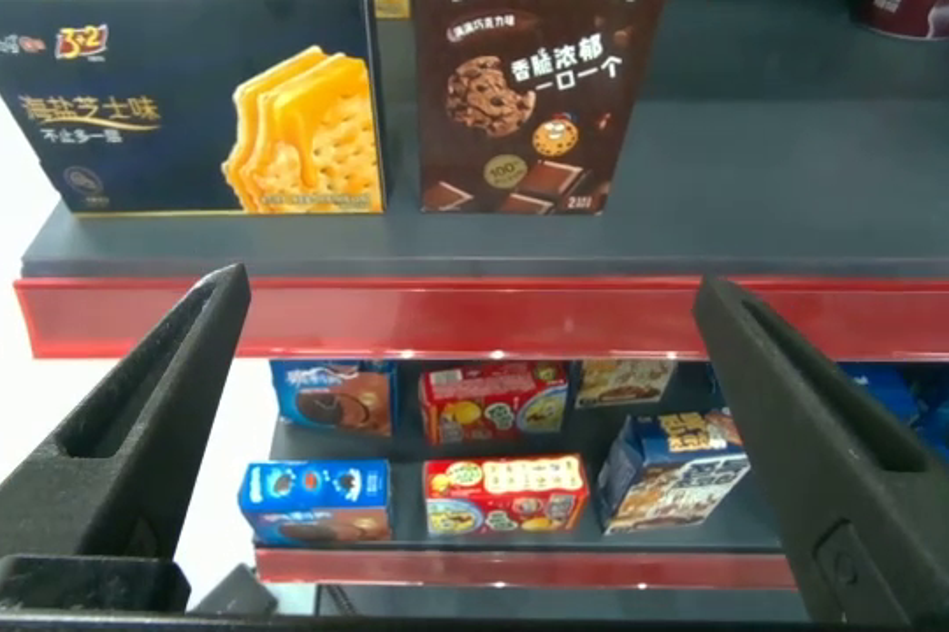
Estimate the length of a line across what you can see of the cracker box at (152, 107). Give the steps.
True size ~ 16.9 cm
Endpoints: (9, 107), (380, 107)
Size in pixels = 380 - 9 = 371 px
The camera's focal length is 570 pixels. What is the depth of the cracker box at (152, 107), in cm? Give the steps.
Distance = focal length * true size / size in pixels = 570 * 16.9 / 371 = 26.0 cm
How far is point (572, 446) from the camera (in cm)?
64.4
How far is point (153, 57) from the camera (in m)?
0.241
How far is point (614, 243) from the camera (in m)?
0.276
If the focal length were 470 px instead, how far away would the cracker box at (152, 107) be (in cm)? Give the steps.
Distance = focal length * true size / size in pixels = 470 * 16.9 / 371 = 21.4 cm
